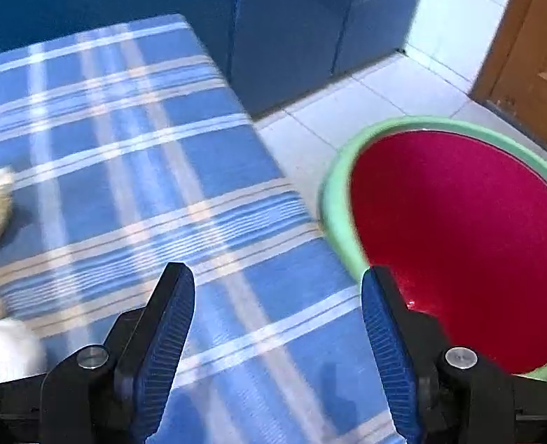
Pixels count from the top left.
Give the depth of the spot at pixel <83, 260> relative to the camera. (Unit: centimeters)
Around 22.3 centimeters.
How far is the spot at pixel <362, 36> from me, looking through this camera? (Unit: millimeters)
Around 1154 millimeters.
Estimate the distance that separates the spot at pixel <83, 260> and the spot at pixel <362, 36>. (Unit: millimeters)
Around 1145 millimeters.
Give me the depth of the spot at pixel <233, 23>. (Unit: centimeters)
Around 79.4 centimeters.
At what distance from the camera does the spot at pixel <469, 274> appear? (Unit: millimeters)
Around 453 millimeters.
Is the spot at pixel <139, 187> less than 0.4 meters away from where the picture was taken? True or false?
True.
